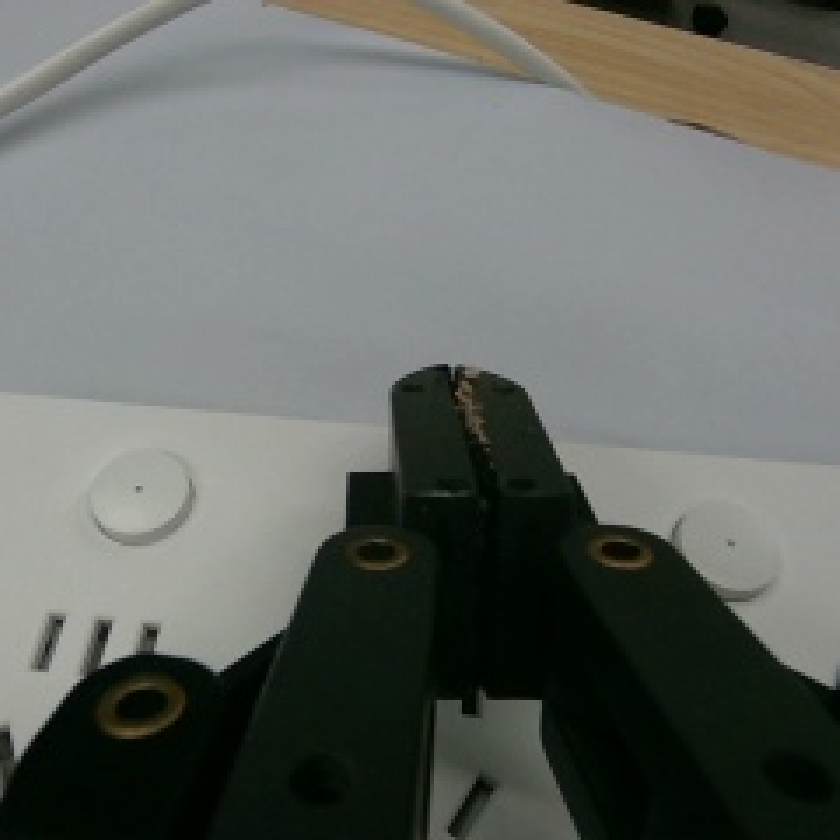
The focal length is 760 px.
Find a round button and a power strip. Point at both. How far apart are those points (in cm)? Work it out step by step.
Round button: at (145, 484), depth ~ 11.1 cm
Power strip: at (47, 533), depth ~ 10.8 cm
Difference across the image ~ 1.5 cm
Depth difference = 11.1 - 10.8 = 0.3 cm
Total distance = sqrt(difference across the image**2 + depth difference**2) = sqrt(1.5**2 + 0.3**2) = 1.5 cm
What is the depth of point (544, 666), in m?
0.078
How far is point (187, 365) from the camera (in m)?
0.168
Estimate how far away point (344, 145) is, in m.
0.215
